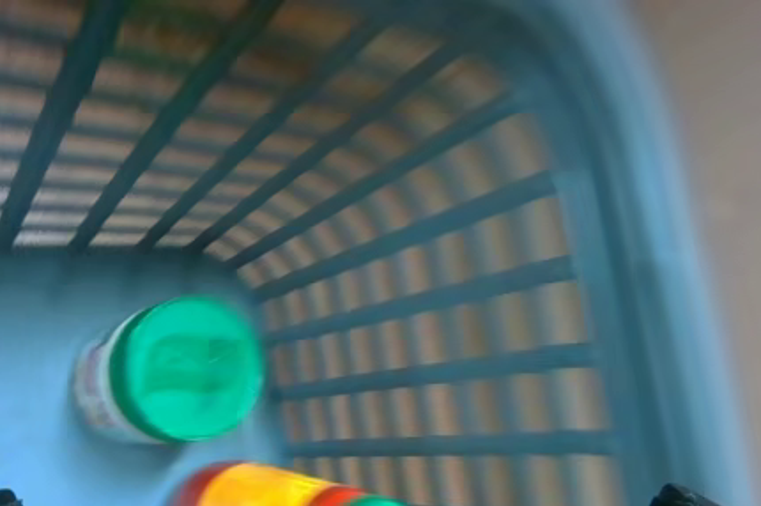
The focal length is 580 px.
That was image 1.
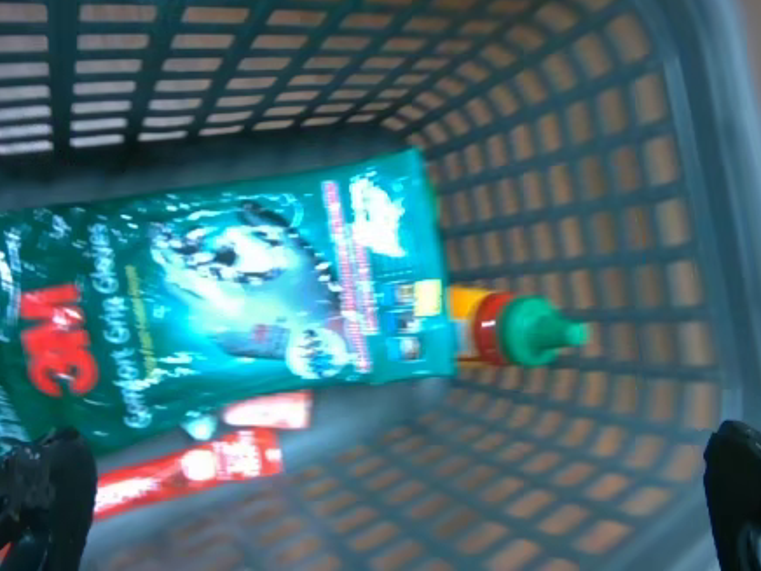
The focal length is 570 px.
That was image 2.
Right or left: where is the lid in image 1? Left.
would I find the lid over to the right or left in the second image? Right.
